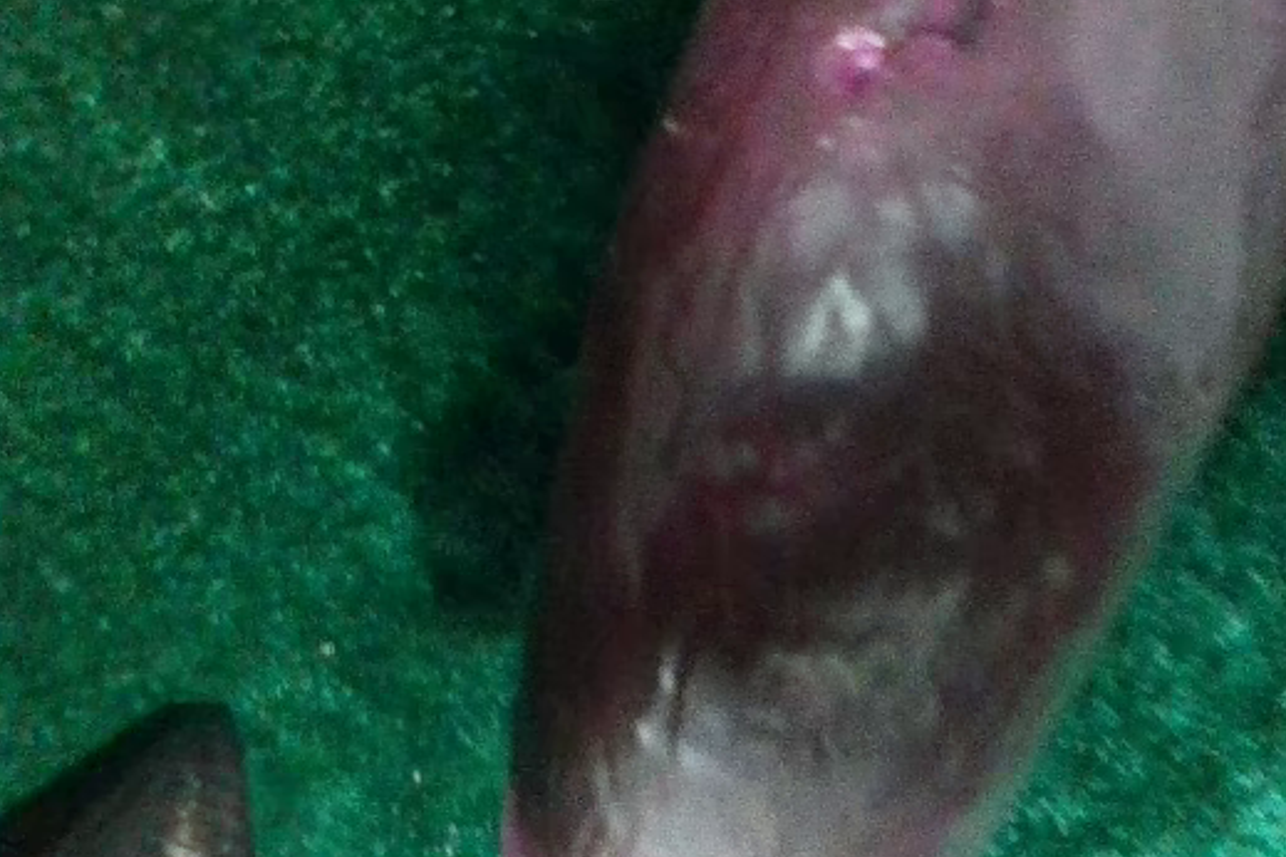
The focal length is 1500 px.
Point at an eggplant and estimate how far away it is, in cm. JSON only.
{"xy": [927, 442], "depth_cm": 9.5}
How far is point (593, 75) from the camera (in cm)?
12.7
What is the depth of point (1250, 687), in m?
0.153
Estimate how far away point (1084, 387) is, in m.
0.096
